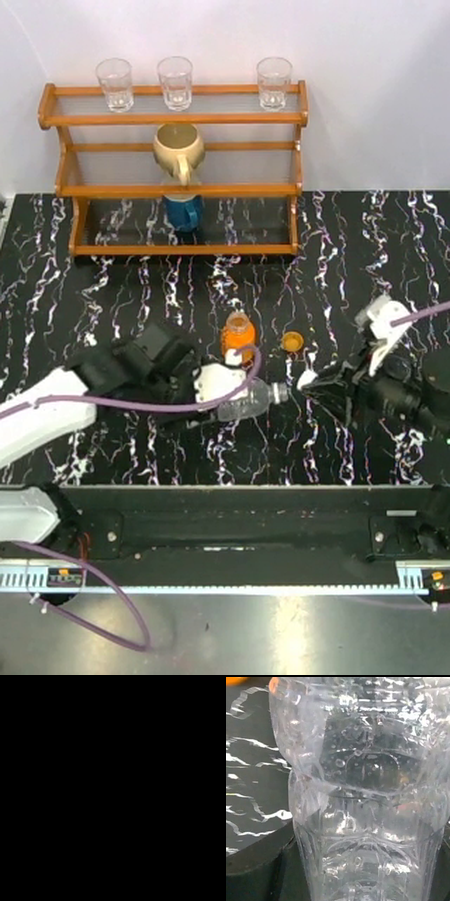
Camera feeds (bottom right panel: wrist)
Input: Where along the depth axis is the spot at (x=286, y=795), counting from the camera, in mm?
Output: Approximately 310 mm.
Input: I want to know how far the spot at (x=261, y=756) is from the camera. Use mm.
Output: Approximately 304 mm.
Input: Tell me the distance from the camera to the spot at (x=275, y=791). Use mm.
Output: Approximately 313 mm.
Input: what depth is the spot at (x=328, y=824) at
Use mm.
Output: Approximately 88 mm.
